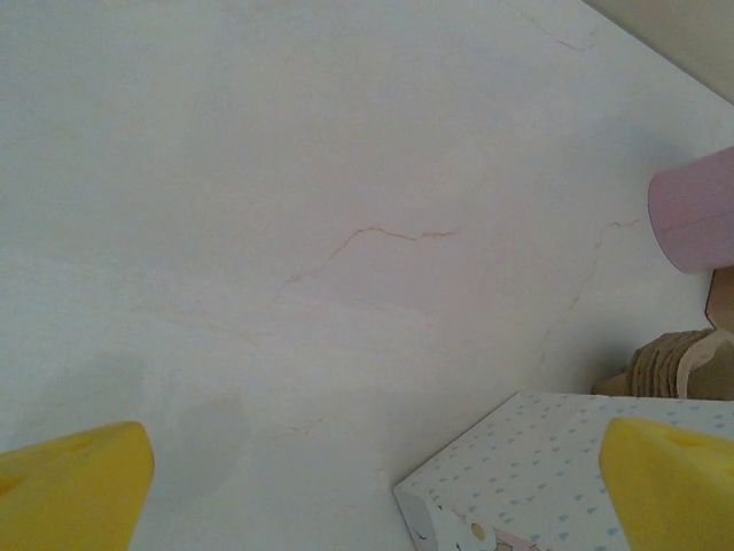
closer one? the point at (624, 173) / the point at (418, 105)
The point at (418, 105).
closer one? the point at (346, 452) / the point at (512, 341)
The point at (346, 452).
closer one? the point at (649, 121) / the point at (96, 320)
The point at (96, 320).
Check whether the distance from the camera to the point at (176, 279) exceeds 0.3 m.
No.
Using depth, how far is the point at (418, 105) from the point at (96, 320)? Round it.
About 0.23 m.
